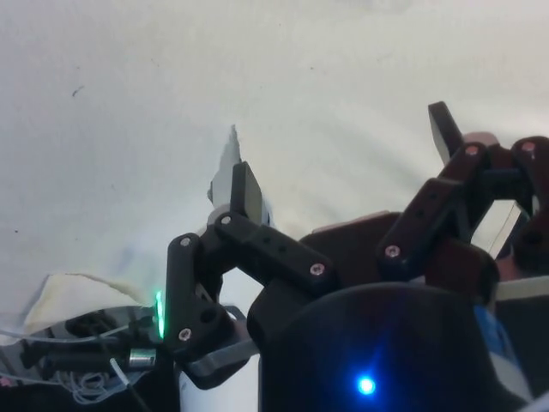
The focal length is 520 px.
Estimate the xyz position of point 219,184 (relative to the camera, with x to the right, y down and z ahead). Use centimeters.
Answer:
(-6.7, -3.7, 62.0)

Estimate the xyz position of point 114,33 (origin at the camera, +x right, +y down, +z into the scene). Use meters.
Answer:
(-0.142, -0.160, 0.464)

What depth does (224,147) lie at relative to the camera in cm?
58.1

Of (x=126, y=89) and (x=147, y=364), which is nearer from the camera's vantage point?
(x=126, y=89)

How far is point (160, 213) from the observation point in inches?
25.06

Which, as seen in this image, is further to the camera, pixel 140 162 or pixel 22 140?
pixel 140 162

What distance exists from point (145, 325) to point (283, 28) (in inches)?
17.62

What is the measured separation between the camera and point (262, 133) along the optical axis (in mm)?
577

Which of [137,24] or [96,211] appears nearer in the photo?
[137,24]

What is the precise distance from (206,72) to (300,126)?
0.12m

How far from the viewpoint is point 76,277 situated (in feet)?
2.28

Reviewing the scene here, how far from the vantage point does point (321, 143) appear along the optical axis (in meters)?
0.60

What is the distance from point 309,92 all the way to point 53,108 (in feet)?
0.83

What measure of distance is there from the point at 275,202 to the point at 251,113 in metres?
0.14

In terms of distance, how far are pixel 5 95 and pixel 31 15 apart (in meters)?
0.09

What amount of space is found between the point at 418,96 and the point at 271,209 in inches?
8.84

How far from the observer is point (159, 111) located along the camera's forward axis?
53.1 cm

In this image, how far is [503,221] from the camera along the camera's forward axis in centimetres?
78.6

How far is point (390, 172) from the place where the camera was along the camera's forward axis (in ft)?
2.17

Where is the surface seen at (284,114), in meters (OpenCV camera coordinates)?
(0.009, -0.109, 0.563)

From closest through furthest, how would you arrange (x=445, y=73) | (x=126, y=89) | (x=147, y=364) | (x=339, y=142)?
1. (x=126, y=89)
2. (x=445, y=73)
3. (x=339, y=142)
4. (x=147, y=364)

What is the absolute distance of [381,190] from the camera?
0.68 m

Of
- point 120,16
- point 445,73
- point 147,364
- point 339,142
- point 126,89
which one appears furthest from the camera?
point 147,364
